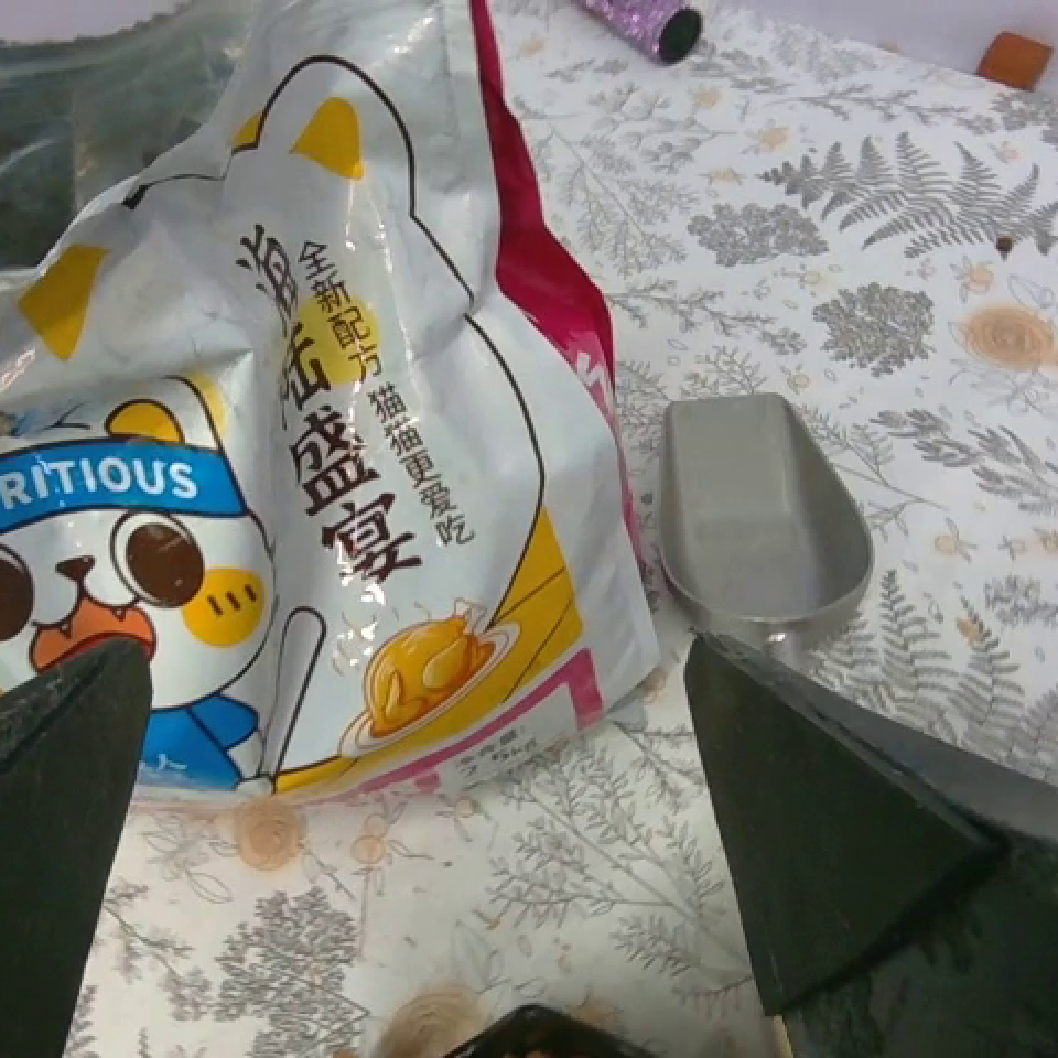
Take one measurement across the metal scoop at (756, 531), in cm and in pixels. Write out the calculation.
Actual size ≈ 8.5 cm
Edges: (660, 531), (867, 531)
Apparent size = 867 - 660 = 207 px
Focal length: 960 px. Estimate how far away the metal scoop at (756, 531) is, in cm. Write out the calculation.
Distance = focal length * actual size / apparent size = 960 * 8.5 / 207 = 39.4 cm
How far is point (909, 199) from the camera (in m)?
0.52
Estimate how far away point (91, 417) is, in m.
0.21
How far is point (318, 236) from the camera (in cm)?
24.5
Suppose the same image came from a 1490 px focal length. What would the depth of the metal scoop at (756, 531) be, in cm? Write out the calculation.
Distance = focal length * actual size / apparent size = 1490 * 8.5 / 207 = 61.2 cm
